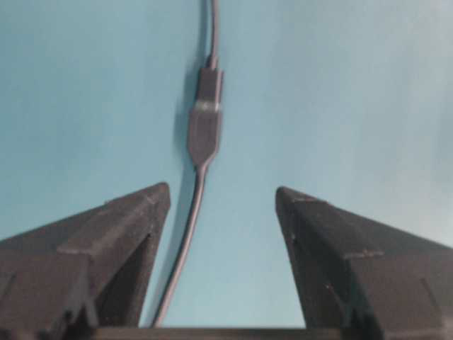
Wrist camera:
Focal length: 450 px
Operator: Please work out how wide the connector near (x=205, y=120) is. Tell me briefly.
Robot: Maybe 1.8 cm.
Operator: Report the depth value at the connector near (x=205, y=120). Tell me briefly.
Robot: 25.0 cm, roughly.
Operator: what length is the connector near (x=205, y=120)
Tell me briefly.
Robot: Roughly 5.4 cm.
